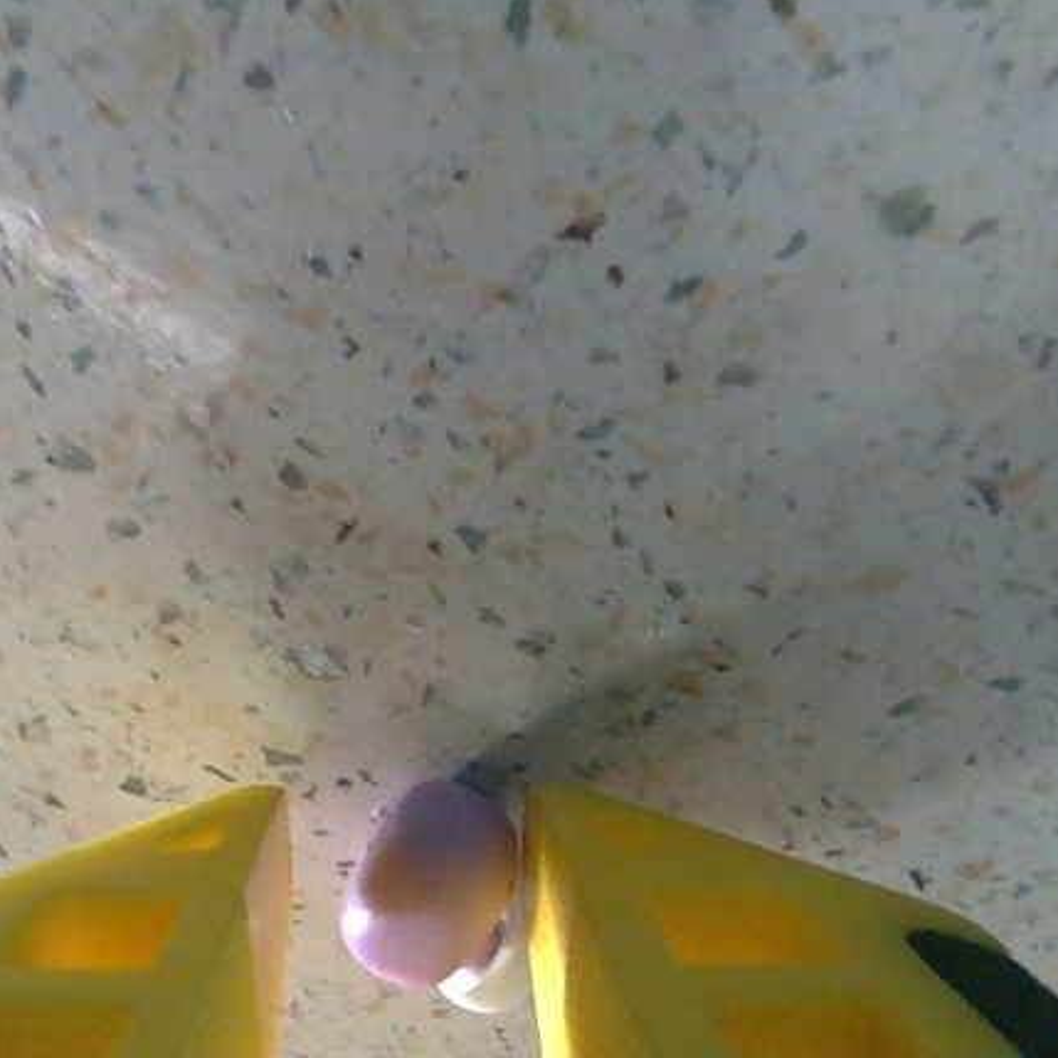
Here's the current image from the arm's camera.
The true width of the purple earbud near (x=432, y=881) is 0.6 inches.
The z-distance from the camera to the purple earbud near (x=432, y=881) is 3.5 inches.
